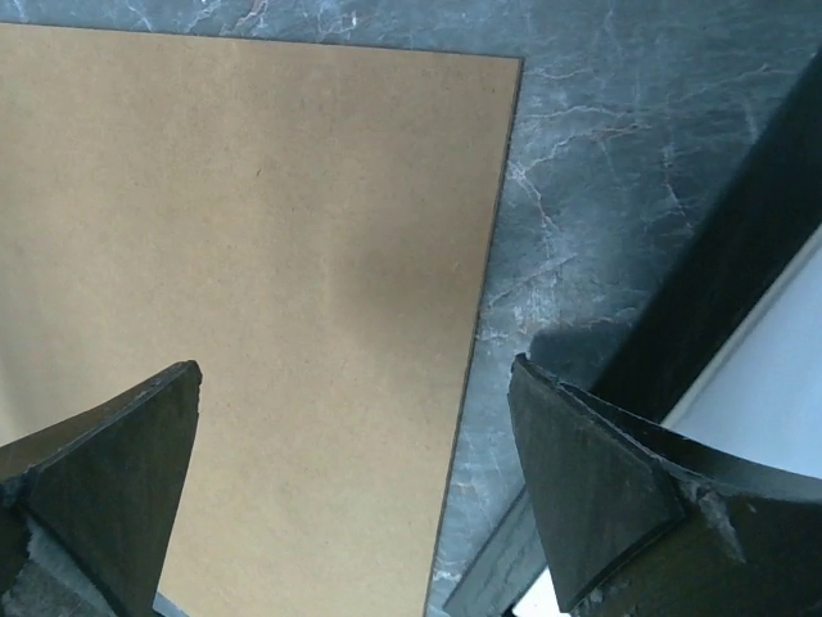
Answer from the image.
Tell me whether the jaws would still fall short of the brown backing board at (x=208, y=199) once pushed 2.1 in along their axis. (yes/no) Yes
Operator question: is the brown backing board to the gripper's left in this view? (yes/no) Yes
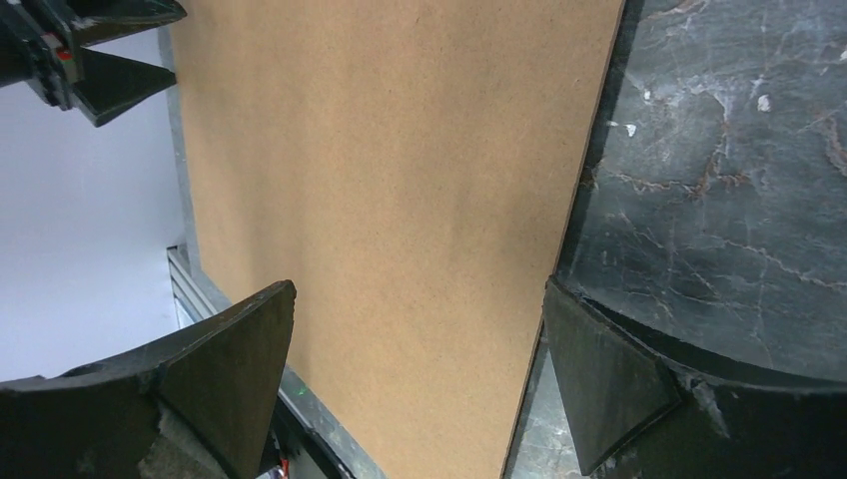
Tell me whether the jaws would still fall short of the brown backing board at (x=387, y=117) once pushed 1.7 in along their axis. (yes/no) Yes
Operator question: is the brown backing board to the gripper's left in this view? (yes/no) Yes
